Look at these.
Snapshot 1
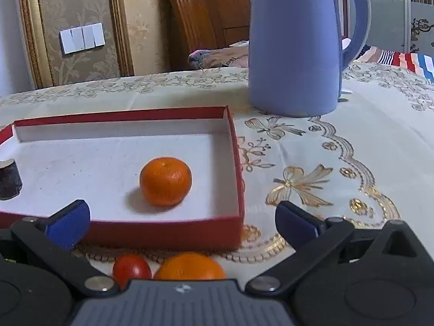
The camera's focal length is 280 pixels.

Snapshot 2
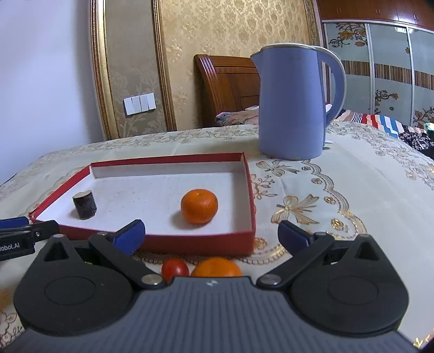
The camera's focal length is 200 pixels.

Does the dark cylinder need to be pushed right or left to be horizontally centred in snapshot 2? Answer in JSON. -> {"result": "right"}
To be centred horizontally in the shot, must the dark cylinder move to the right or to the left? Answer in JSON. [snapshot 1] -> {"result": "right"}
